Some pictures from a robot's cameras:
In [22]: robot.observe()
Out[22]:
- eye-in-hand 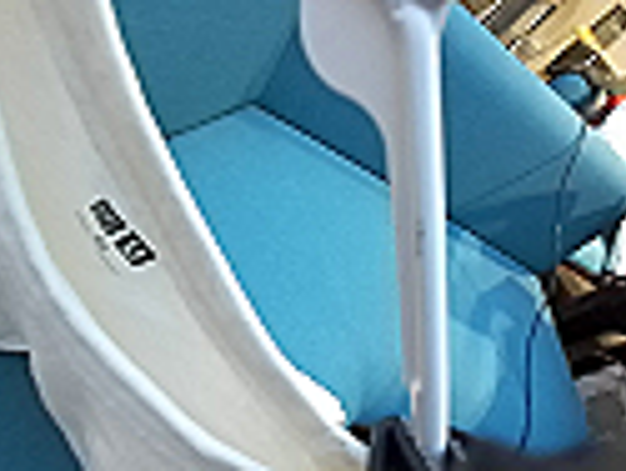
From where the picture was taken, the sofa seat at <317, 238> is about 76.4cm away.
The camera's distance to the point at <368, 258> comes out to 81.1cm.
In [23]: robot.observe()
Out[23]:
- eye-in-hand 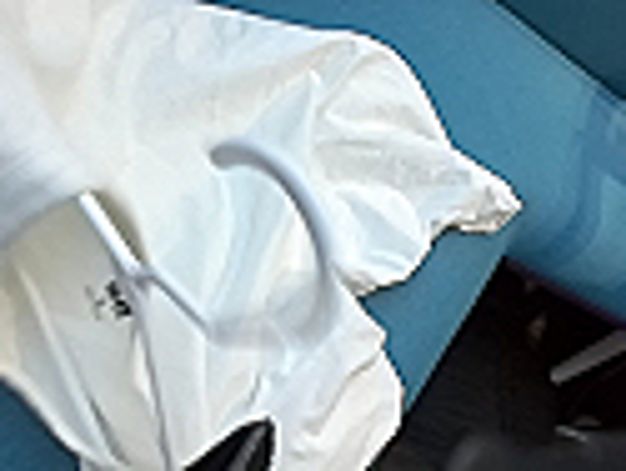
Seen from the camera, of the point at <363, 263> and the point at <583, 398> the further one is the point at <583, 398>.
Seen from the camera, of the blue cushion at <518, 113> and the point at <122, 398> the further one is the blue cushion at <518, 113>.
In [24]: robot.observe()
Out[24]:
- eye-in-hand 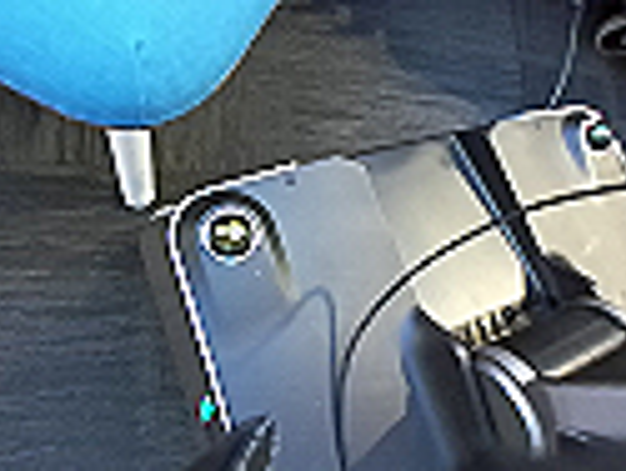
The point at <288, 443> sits 39.4cm from the camera.
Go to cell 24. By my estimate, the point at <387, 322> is 45.5cm from the camera.
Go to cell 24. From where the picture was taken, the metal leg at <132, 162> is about 55.3cm away.
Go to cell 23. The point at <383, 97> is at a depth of 51.2cm.
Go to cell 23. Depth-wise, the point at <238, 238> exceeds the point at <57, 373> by 9.9cm.
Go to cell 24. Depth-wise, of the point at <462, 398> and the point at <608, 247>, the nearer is the point at <462, 398>.
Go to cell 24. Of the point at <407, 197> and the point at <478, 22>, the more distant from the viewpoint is the point at <478, 22>.
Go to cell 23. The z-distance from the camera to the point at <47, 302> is 30.9cm.
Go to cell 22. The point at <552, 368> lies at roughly 99.4cm from the camera.
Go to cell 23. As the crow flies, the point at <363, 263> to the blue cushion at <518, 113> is 47.6cm.
